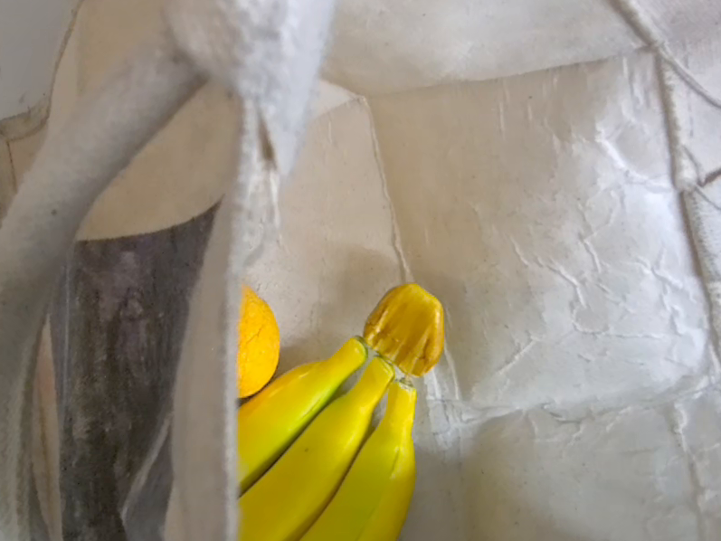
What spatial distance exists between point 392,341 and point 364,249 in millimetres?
59

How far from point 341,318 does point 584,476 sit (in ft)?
0.460

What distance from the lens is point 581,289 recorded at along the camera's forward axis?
0.974 ft

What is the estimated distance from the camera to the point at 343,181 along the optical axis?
0.351m

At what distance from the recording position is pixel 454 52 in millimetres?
248

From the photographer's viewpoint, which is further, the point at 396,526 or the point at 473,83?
the point at 396,526

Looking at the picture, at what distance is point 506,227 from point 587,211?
0.120 ft

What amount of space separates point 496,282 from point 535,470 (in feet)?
0.307

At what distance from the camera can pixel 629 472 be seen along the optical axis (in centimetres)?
31.2

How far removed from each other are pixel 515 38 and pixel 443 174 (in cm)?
9.0

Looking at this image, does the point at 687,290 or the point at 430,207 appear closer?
the point at 687,290

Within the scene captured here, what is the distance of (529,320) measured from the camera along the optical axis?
0.321m

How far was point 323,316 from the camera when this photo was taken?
364 millimetres

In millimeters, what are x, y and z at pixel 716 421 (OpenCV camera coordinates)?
(142, 58, 295)

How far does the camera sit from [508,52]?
0.791ft

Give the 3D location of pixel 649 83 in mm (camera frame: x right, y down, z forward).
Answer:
(96, -61, 238)

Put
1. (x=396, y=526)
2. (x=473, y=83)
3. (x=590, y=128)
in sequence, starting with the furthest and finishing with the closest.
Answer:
1. (x=396, y=526)
2. (x=473, y=83)
3. (x=590, y=128)

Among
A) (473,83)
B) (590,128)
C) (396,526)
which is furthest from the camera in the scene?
(396,526)

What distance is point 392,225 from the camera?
353 millimetres

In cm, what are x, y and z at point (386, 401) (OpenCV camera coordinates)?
(1.0, 6.3, 32.6)

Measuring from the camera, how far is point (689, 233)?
0.267 meters

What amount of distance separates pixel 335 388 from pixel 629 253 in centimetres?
13.9

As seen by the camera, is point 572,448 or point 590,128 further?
point 572,448
